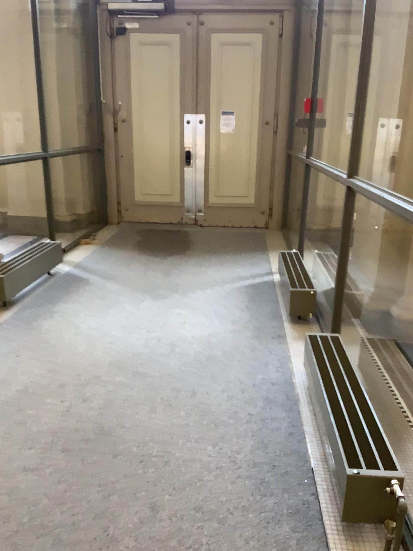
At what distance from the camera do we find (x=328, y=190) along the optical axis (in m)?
4.58

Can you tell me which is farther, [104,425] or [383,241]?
[383,241]

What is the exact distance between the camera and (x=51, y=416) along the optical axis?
2424mm

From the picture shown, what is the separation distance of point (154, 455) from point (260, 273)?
2.87m

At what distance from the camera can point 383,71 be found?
3.30m

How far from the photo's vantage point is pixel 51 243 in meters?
4.70

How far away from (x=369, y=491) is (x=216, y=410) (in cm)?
100

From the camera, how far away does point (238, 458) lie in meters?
2.15

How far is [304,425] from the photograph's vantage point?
7.78ft

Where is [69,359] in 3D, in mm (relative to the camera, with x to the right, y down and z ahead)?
(-880, 539, 3025)

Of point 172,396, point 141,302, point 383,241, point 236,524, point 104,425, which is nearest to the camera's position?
point 236,524

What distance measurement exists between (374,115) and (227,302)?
6.06 ft

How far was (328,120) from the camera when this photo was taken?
14.8 ft

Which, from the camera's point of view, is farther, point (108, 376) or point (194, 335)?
point (194, 335)

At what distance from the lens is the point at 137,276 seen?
15.3ft

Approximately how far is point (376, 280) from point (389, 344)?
1037 mm

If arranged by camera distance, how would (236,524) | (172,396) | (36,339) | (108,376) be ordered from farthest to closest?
(36,339), (108,376), (172,396), (236,524)

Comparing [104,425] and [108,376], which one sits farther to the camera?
[108,376]

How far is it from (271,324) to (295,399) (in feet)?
3.44

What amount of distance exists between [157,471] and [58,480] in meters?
0.42

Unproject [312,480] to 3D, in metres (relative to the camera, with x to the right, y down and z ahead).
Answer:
(0.46, 0.88, 2.03)

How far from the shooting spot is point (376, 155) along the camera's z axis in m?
3.48

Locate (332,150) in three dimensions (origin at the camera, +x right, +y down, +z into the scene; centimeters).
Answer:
(116, -114, 431)
